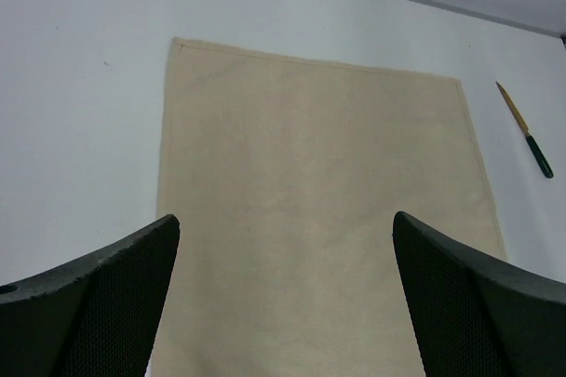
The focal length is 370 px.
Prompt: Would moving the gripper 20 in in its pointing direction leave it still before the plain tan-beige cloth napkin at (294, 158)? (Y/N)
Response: N

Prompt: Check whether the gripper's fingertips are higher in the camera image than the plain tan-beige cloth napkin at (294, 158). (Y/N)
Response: N

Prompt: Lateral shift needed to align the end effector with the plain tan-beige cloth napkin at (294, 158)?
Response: 1.3 cm to the right

